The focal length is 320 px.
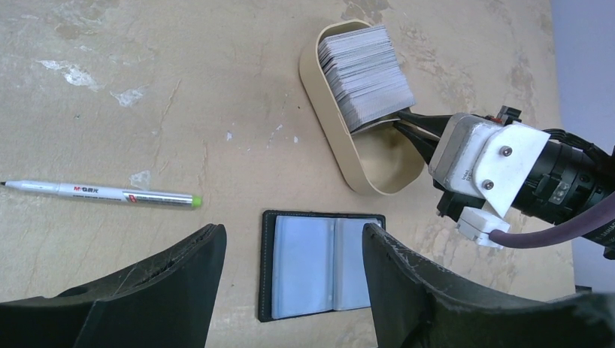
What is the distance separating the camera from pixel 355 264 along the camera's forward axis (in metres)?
0.351

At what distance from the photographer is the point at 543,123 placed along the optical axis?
0.621 meters

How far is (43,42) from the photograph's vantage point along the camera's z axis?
24.1cm

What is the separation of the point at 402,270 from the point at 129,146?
0.814 feet

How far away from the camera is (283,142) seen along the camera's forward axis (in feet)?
1.092

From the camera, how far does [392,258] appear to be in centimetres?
10.0

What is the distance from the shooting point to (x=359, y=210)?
0.372 metres

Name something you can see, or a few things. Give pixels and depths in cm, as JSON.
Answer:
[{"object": "tan oval tin", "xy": [340, 151], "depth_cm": 34.2}, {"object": "silver pen", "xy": [99, 192], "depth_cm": 24.0}]

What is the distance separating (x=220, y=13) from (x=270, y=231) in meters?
0.216

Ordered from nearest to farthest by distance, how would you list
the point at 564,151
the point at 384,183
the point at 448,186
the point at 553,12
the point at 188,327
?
the point at 188,327
the point at 448,186
the point at 564,151
the point at 384,183
the point at 553,12

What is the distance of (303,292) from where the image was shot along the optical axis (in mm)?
320

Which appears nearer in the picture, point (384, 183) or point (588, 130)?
point (384, 183)

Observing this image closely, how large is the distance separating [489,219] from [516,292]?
46.5cm

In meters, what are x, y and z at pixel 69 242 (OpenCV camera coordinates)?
(-0.175, 0.050, 0.236)

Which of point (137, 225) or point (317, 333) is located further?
point (317, 333)

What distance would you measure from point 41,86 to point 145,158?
0.086 meters

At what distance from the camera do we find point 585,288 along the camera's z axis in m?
0.634

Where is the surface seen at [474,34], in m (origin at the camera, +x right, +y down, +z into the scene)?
(0.275, -0.230, 0.529)
